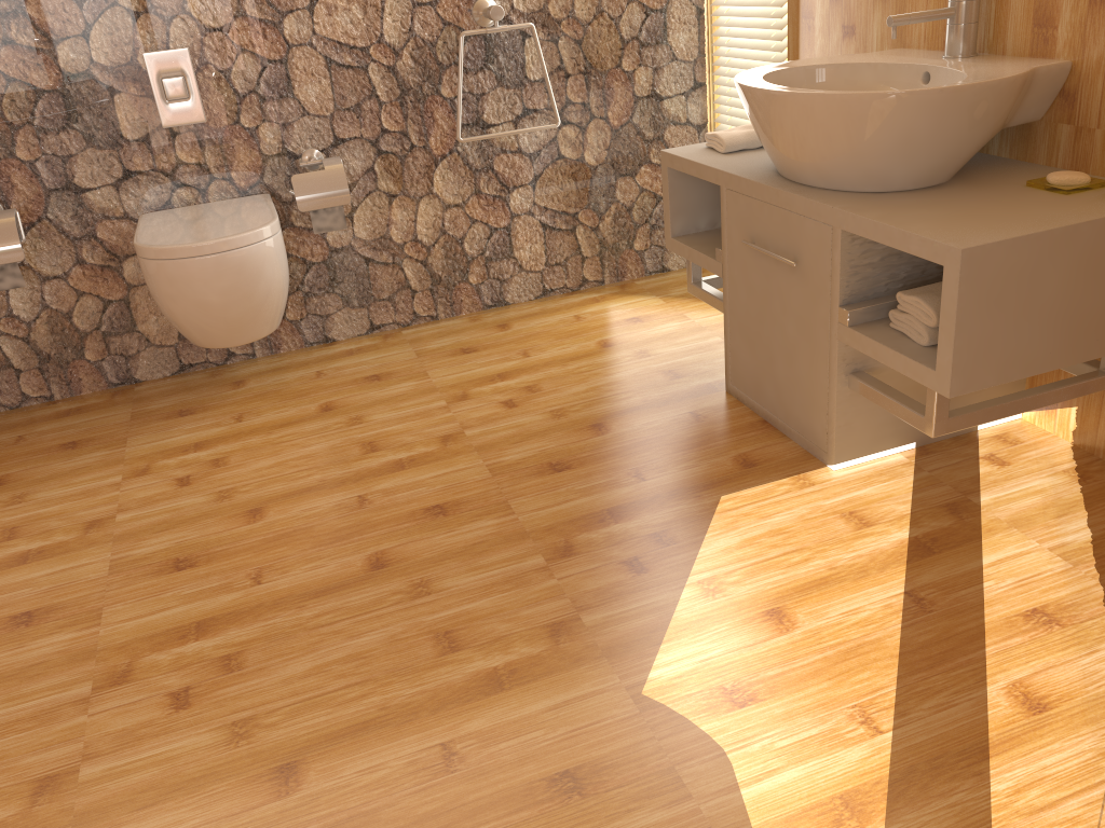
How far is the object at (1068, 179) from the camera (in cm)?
179.6
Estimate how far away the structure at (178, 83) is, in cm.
265.3
